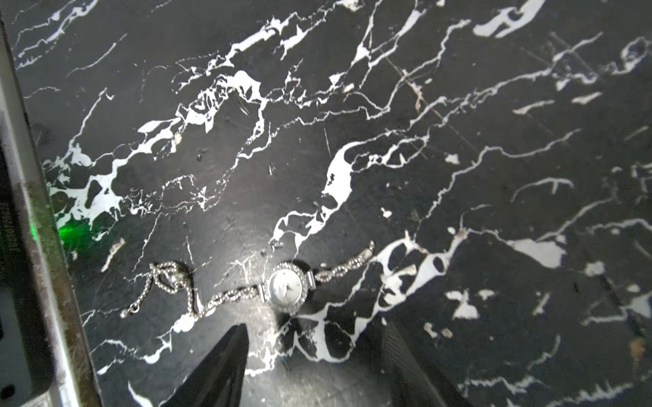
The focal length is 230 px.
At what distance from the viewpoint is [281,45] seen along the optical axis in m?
0.14

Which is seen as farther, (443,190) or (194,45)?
(194,45)

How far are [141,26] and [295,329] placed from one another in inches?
8.09

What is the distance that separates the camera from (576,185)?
0.352 feet

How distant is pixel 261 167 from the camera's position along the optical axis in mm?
130

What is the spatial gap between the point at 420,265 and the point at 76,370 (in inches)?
7.89

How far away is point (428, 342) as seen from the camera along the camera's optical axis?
10.7 cm

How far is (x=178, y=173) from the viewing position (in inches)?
5.38

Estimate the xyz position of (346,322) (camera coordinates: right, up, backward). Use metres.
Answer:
(0.014, -0.055, -0.114)

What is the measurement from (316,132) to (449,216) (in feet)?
0.26

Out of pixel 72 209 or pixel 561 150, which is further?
pixel 72 209

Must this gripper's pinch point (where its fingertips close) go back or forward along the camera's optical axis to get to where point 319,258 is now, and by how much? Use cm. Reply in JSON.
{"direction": "forward", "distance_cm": 2.5}

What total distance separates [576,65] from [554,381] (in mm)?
140

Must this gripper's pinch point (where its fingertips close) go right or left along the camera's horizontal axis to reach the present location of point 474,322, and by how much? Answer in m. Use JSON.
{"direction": "right", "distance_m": 0.068}

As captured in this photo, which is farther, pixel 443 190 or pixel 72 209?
pixel 72 209

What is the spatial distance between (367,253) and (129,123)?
16.5 cm

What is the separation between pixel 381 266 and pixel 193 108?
0.457 ft

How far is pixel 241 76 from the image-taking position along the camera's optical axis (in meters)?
0.14

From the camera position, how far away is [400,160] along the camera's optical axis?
0.392ft

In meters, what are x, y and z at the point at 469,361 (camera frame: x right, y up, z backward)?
(0.070, -0.067, -0.104)

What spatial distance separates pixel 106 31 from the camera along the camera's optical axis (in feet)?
0.52

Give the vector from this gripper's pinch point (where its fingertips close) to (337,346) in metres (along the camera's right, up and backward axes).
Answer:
(0.005, -0.014, -0.019)

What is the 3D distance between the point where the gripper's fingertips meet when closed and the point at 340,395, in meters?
0.04

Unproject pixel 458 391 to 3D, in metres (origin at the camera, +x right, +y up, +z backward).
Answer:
(0.042, -0.052, -0.068)

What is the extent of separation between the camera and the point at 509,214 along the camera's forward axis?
0.359ft
